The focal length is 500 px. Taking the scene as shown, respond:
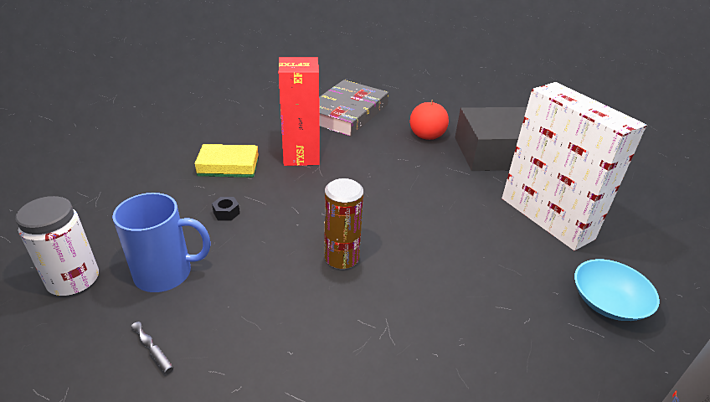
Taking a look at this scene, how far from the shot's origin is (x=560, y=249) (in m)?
0.799

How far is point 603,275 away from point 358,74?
2.657 feet

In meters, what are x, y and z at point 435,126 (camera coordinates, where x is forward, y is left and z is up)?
(1.012, -0.164, 0.150)

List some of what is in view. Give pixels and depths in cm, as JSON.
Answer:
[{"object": "bowl", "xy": [615, 290], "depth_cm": 72.9}, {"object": "box", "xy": [569, 162], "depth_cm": 75.4}, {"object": "jar", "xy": [57, 244], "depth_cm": 62.8}, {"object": "can", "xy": [342, 223], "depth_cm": 68.6}]

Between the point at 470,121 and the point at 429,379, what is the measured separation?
21.40 inches

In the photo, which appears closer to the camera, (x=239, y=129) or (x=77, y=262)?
(x=77, y=262)

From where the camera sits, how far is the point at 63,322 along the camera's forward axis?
0.650 metres

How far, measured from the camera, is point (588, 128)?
71.0 cm

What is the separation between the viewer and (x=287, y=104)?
2.884 feet

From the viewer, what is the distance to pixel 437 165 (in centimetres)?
98.1

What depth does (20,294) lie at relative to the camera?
0.683 metres

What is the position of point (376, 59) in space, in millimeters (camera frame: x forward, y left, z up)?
(1396, -60, 395)

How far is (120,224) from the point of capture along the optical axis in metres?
0.669

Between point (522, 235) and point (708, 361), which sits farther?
point (522, 235)

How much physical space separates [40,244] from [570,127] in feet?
2.412

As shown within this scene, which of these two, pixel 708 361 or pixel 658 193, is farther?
pixel 658 193

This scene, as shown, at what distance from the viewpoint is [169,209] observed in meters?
0.698

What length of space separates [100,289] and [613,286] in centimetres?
73.5
